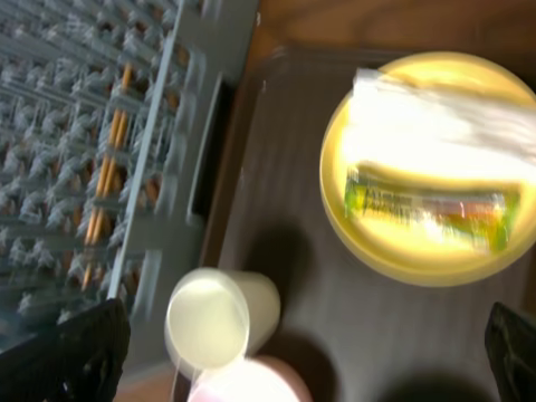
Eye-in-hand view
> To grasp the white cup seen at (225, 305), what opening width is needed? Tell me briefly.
About 10.1 centimeters, judging by the image.
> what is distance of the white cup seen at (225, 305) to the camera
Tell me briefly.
Around 29.8 centimeters.
